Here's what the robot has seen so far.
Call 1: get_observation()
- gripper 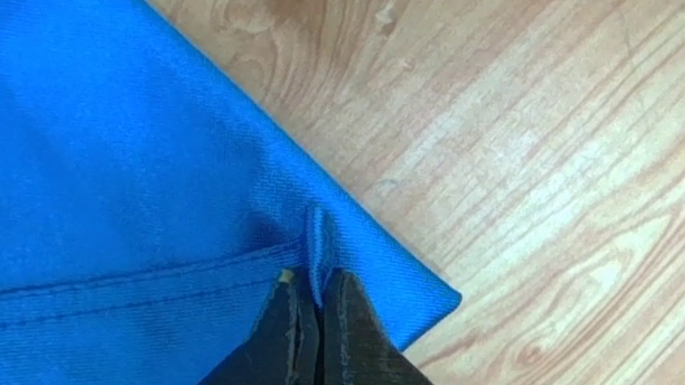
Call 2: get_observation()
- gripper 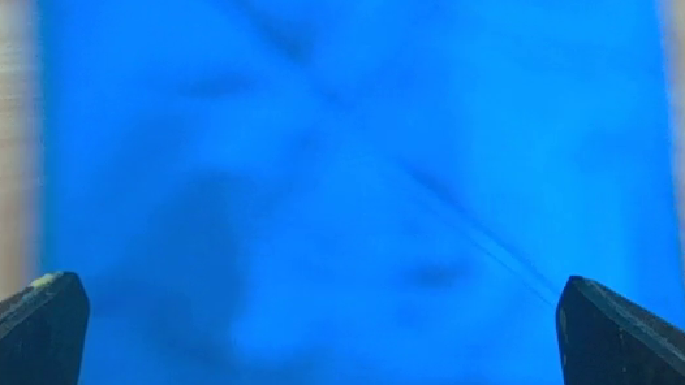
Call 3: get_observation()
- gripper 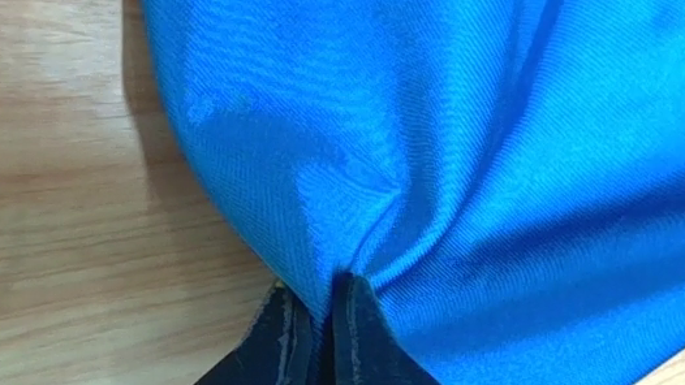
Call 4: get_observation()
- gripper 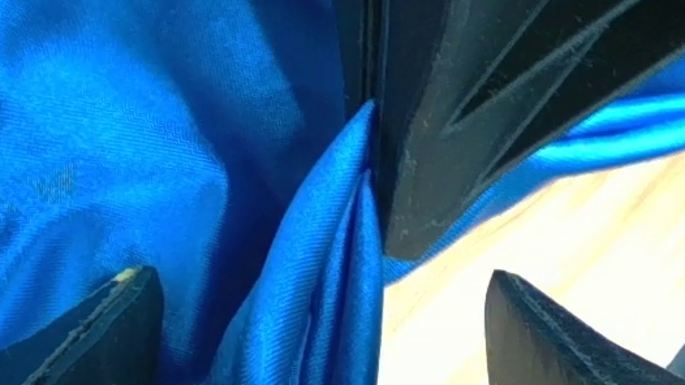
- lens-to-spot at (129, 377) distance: 0.123 meters.
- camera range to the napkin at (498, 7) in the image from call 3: 0.157 meters.
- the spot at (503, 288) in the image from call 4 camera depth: 0.137 meters.
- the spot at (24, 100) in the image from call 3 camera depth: 0.124 meters.
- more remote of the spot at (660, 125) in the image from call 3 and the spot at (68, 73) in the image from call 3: The spot at (660, 125) in the image from call 3.
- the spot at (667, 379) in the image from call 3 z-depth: 0.255 meters.
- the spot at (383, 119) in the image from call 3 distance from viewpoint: 0.148 meters.
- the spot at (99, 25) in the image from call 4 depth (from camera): 0.169 meters.
